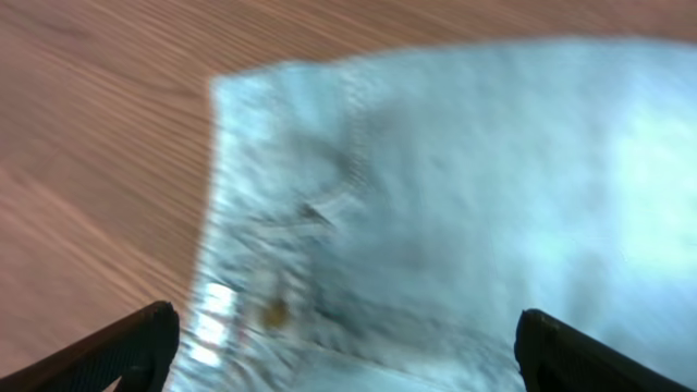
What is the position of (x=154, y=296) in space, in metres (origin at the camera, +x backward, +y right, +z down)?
(-0.253, -0.141, 0.072)

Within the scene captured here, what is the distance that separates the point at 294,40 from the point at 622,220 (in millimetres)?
249

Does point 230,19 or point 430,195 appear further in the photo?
point 230,19

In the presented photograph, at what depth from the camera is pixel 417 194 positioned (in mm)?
235

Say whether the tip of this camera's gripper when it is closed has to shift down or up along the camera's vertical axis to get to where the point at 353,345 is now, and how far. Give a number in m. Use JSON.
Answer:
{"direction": "down", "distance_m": 0.064}

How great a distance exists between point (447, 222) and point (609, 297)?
0.106m

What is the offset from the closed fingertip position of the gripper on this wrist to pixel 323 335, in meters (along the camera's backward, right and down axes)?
(-0.139, -0.016, 0.058)

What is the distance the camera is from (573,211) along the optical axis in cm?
22.1

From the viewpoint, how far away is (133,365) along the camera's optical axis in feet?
0.255

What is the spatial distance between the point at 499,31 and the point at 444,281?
17.2cm

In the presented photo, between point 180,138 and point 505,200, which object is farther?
point 180,138

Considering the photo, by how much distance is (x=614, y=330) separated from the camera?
0.211m

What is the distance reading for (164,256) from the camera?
255mm

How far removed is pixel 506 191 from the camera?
0.227 metres

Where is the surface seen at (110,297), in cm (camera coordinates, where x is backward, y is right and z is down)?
(-25.8, -17.6, 7.4)

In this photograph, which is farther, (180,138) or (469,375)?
(180,138)

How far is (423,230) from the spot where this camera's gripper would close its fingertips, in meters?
0.146

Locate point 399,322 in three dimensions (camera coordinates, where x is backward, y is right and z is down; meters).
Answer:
(-0.229, 0.032, 0.081)

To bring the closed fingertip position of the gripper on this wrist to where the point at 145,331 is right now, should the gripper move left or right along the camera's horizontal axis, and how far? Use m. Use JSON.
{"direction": "left", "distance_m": 0.046}

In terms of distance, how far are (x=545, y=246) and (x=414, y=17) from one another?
0.177m

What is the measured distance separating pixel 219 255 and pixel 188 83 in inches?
5.19

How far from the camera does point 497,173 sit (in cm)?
22.9

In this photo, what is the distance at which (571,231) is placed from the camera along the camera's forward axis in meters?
0.220

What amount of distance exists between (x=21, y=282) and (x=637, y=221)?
436 mm

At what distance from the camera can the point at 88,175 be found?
10.65 inches
